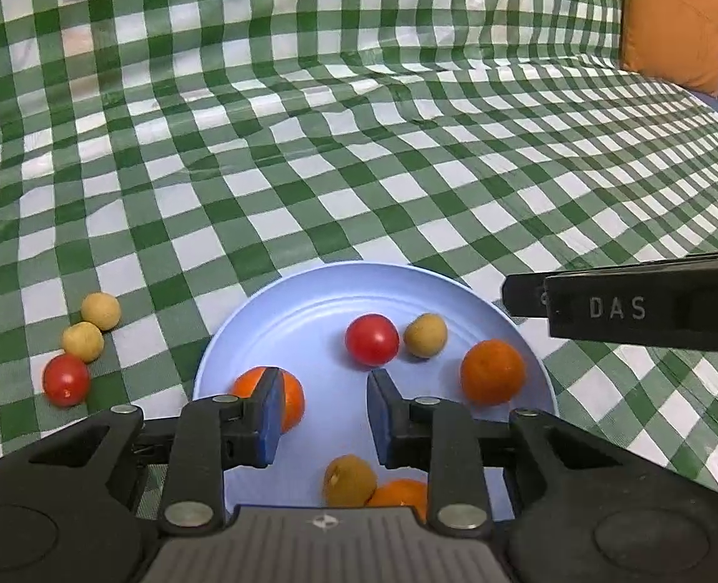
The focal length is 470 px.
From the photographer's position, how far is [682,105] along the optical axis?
764 millimetres

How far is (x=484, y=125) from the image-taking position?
20.14 inches

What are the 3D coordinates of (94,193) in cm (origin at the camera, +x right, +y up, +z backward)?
(-22.7, 8.3, -34.7)

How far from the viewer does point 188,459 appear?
0.245 feet

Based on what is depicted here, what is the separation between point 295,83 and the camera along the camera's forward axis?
1.625 ft

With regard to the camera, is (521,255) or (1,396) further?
(521,255)

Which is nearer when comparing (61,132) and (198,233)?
(198,233)

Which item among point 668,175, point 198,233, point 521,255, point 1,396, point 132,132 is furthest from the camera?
point 668,175

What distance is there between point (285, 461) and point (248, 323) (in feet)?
0.279

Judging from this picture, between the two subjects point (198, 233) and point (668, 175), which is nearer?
point (198, 233)

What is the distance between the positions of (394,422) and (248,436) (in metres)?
0.034

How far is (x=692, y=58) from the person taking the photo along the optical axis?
33.07 inches

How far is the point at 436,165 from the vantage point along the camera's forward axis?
431 mm

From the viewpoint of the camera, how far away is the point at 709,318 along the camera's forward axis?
0.283ft

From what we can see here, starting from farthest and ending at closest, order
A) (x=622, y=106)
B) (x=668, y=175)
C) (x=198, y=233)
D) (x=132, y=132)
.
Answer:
(x=622, y=106) → (x=668, y=175) → (x=132, y=132) → (x=198, y=233)

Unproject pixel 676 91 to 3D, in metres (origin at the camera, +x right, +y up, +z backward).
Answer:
(0.746, 0.445, -0.816)

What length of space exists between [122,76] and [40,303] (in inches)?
11.55

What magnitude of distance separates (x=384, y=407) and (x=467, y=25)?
26.65 inches

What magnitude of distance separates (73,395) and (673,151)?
31.65 inches

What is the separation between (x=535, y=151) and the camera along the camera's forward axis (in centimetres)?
48.7

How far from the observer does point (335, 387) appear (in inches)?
10.49

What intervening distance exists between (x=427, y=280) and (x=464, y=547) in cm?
25.4

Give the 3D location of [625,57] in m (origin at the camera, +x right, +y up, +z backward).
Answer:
(0.612, 0.511, -0.821)
